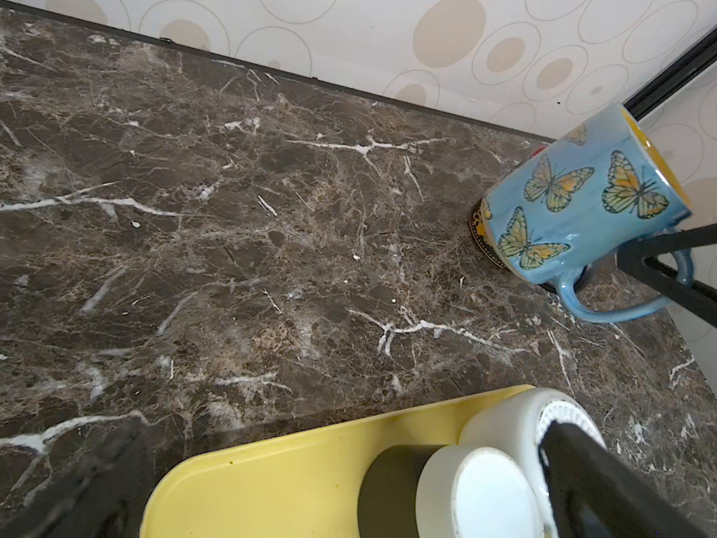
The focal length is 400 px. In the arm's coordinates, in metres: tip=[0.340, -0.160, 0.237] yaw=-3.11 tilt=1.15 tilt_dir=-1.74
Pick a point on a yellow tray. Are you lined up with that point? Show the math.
Yellow tray: pixel (252, 509)
Where the gripper would land if lowered straight down: (203, 509)
Offset right in the image ≈ 0.032 m
Offset up in the image ≈ 0.001 m
Image right, in the arm's axes = (cos(yaw), sin(yaw)) = (cos(-3.11), sin(-3.11)) = (-1.000, -0.032)
Image up, in the arm's axes = (-sin(yaw), cos(yaw)) = (0.032, -1.000)
Move = offset right × image right + offset up × image up = 0.032 × (-1.000, -0.032) + 0.001 × (0.032, -1.000) = (-0.032, -0.002) m
New position = tip + move = (0.340, -0.160) + (-0.032, -0.002) = (0.308, -0.162) m
Length of the move = √((-0.032)² + (-0.002)²) = 0.032 m
Lined up (within 0.02 m)? 0.032 ≥ 0.02, so no
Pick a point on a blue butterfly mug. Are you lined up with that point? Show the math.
Blue butterfly mug: pixel (596, 193)
Where the gripper would land if lowered straight down: (203, 509)
Offset right in the image ≈ 0.184 m
Offset up in the image ≈ 0.150 m
Image right, in the arm's axes = (cos(yaw), sin(yaw)) = (cos(-3.11), sin(-3.11)) = (-1.000, -0.032)
Image up, in the arm's axes = (-sin(yaw), cos(yaw)) = (0.032, -1.000)
Move = offset right × image right + offset up × image up = 0.184 × (-1.000, -0.032) + 0.150 × (0.032, -1.000) = (-0.179, -0.156) m
New position = tip + move = (0.340, -0.160) + (-0.179, -0.156) = (0.161, -0.316) m
Length of the move = √((-0.179)² + (-0.156)²) = 0.237 m
Lined up (within 0.02 m)? 0.237 ≥ 0.02, so no
